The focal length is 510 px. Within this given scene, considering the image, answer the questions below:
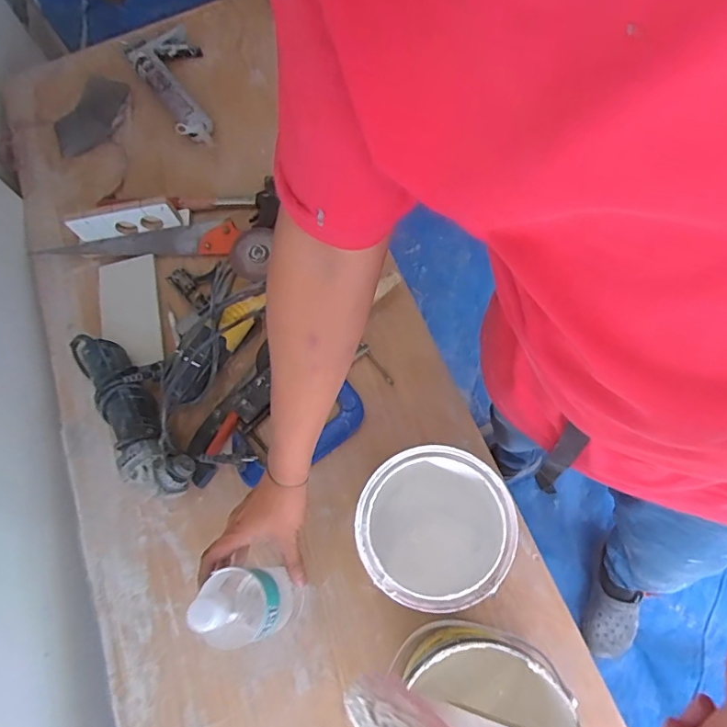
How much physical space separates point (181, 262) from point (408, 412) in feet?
1.598

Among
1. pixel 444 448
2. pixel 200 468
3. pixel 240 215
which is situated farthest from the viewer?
pixel 240 215

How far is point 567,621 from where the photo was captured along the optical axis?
2.141ft

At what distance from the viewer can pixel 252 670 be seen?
67.4 cm

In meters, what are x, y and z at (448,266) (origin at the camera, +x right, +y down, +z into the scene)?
(0.261, -0.296, 1.576)

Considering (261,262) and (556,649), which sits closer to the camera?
(556,649)

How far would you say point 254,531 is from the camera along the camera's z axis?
21.41 inches

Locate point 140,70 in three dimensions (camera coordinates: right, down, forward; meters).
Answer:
(-0.443, -0.582, 1.064)

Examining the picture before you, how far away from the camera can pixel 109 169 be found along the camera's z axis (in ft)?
3.482

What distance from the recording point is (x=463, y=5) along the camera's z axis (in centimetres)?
21.0

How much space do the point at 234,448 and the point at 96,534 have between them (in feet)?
0.745

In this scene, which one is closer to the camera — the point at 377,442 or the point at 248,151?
the point at 377,442

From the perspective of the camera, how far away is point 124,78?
3.650ft

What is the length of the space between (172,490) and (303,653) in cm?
28.4

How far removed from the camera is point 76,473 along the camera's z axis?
2.646 feet

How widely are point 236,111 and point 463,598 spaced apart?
1.004 metres

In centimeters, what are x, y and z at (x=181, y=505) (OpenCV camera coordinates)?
(-26.9, 21.1, 76.9)

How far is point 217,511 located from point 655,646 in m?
1.074

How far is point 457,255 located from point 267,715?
128.9 cm

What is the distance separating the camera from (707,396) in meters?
0.258

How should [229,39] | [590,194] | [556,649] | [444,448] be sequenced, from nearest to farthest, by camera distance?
[590,194] → [444,448] → [556,649] → [229,39]

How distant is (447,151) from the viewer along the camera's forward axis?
0.263 m

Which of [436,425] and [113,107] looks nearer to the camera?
[436,425]
